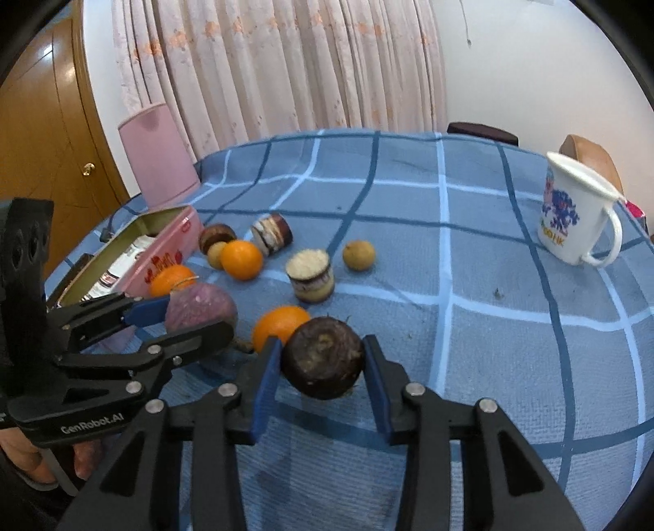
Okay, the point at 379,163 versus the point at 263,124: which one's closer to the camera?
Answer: the point at 379,163
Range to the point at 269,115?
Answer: 1092 millimeters
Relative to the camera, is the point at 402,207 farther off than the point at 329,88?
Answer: no
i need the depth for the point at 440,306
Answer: 162 millimeters
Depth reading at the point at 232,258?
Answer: 209 millimeters
